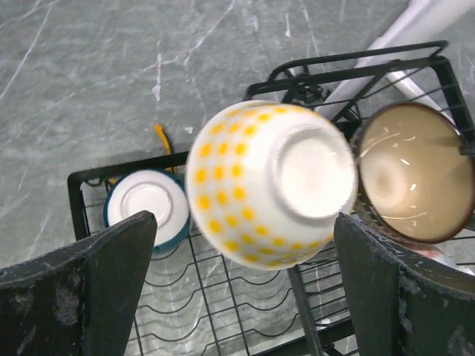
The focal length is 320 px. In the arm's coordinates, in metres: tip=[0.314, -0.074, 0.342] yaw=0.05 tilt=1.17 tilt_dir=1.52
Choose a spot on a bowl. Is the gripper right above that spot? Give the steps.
Bowl: pixel (272, 181)
Where the gripper would land: (231, 227)
Gap right in the picture ≈ 0.017 m
Gap up in the picture ≈ 0.022 m
Picture right, in the arm's axes = (cos(yaw), sin(yaw)) = (cos(0.05), sin(0.05)) = (0.999, 0.050)
Picture up, in the arm's axes = (-sin(yaw), cos(yaw)) = (-0.050, 0.999)
Move = gap right × picture right + gap up × picture up = 0.017 × (0.999, 0.050) + 0.022 × (-0.050, 0.999) = (0.016, 0.023) m
New position = tip + move = (0.314, -0.074) + (0.016, 0.023) = (0.330, -0.051) m
Distance to move = √(0.016² + 0.023²) = 0.028 m
Lined up (within 0.02 m)? 0.028 ≥ 0.02, so no
